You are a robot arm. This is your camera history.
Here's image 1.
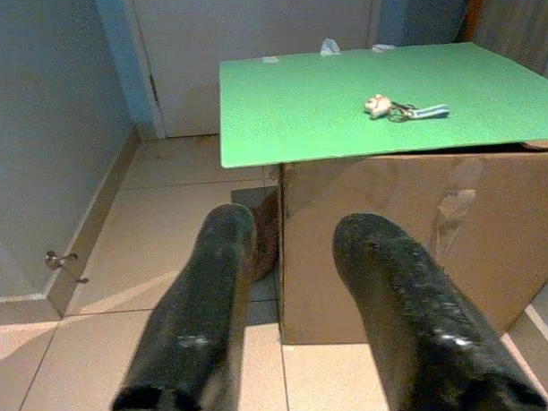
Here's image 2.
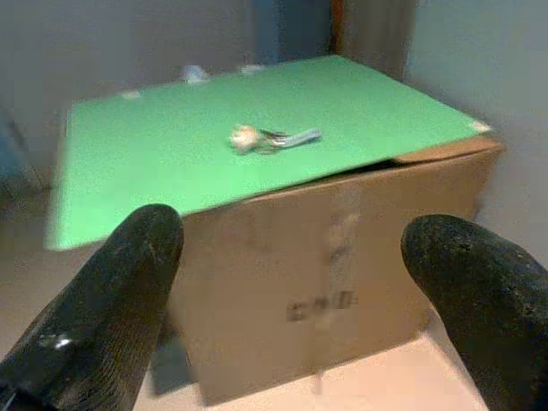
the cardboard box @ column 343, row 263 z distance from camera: 21.0 inches.
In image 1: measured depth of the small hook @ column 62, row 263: 36.3 inches.
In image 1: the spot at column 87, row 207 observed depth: 41.4 inches.
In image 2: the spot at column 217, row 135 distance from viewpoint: 21.1 inches.
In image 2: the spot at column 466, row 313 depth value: 3.1 inches.
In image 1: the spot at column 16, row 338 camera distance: 34.0 inches.
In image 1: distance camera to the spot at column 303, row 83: 26.2 inches.
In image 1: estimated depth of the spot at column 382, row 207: 20.9 inches.
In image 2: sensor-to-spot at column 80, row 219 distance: 15.7 inches.
